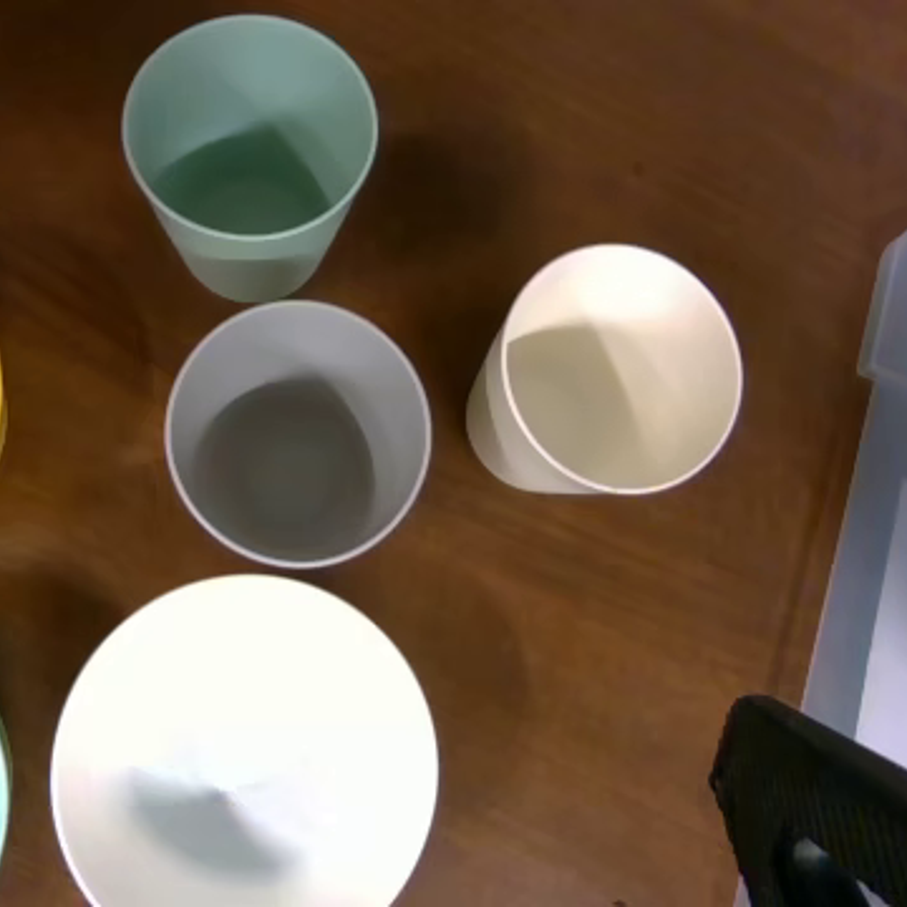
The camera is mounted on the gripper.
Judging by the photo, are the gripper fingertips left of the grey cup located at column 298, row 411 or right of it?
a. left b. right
b
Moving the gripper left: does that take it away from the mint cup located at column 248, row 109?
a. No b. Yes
a
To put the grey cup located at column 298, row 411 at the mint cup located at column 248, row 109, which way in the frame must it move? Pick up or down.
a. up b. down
a
